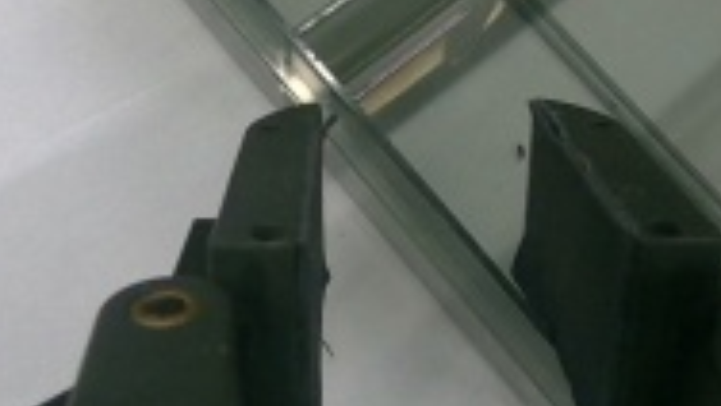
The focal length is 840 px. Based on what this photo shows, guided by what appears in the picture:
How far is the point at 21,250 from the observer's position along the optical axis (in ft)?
0.437

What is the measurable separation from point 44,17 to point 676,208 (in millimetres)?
112

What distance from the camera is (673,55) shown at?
0.149 metres

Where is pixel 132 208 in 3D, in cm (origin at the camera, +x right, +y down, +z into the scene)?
(-3.7, 0.1, 13.6)

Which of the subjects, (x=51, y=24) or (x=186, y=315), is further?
(x=51, y=24)

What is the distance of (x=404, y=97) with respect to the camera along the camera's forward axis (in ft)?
0.468

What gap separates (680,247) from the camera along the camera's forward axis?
0.069 metres

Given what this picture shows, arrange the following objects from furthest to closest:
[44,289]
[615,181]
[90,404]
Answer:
[44,289] → [615,181] → [90,404]

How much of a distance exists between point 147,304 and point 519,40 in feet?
0.324

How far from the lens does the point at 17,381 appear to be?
0.129m

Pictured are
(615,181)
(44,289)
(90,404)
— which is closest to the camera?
(90,404)

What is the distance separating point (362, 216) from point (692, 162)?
0.059m

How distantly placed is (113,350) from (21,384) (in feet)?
0.253

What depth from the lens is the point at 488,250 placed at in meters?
0.138

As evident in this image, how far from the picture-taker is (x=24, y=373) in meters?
0.130

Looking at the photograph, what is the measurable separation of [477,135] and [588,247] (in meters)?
0.066

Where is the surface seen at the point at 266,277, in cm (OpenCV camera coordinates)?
(-0.8, 0.6, 6.8)

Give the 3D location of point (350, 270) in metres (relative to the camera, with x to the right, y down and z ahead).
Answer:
(-0.002, 0.011, 0.138)

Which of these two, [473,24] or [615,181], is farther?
[473,24]

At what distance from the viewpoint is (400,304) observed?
137 mm

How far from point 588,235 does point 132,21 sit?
0.312 ft

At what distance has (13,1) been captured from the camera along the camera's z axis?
0.463ft
